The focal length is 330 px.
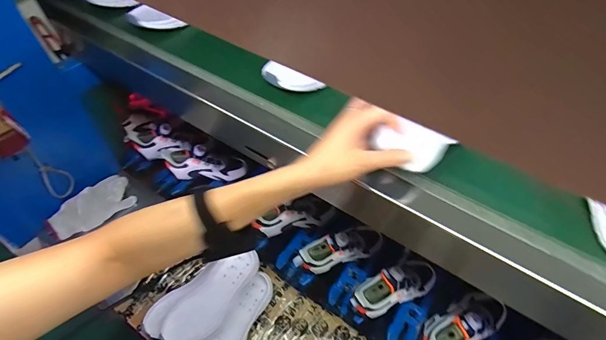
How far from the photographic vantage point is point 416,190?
432 millimetres

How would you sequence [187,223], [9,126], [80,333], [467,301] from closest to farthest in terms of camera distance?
[187,223]
[9,126]
[467,301]
[80,333]

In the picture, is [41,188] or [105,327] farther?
[105,327]

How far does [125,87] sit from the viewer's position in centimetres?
73.9

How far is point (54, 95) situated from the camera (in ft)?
2.281

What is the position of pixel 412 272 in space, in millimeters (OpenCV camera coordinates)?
(239, 222, 723)

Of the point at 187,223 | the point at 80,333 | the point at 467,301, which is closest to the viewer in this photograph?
the point at 187,223

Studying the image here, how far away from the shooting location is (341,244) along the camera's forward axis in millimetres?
696

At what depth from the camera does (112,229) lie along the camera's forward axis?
1.145ft

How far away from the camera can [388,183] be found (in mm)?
440

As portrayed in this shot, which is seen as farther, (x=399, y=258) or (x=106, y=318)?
(x=106, y=318)

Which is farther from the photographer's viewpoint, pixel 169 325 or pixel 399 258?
pixel 399 258

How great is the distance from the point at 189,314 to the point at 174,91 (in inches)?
18.93

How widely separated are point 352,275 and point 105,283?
53.5 centimetres

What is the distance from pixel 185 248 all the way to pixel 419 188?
296 millimetres

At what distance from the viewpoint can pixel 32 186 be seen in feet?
2.359

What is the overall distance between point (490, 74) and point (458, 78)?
0.048 meters

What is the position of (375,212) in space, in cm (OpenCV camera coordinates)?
(17.0, 9.9, 77.9)

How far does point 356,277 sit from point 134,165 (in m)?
0.668

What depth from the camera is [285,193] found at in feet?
1.189

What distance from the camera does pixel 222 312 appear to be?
0.631 meters

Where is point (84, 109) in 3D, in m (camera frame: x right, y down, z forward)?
(-0.498, -0.139, 0.757)

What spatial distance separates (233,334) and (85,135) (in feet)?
1.920
